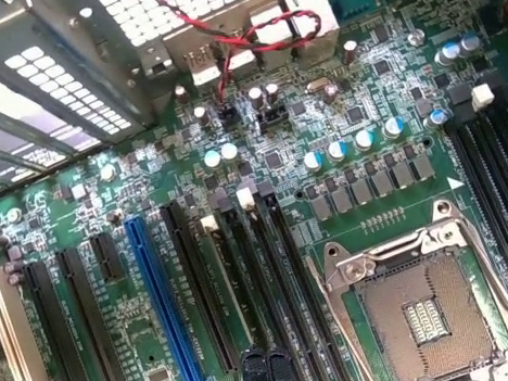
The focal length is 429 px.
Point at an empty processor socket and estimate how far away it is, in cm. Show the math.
Pixel: (423, 318)
Edges: (402, 264), (450, 377)
Apparent size = sqrt((450 - 402)^2 + (377 - 264)^2) = 123 px
True size ≈ 5.8 cm
Depth = focal length * true size / apparent size = 429 * 5.8 / 123 = 20.2 cm
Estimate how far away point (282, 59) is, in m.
0.211
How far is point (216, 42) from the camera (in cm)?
20.5
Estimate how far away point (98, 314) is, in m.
0.226
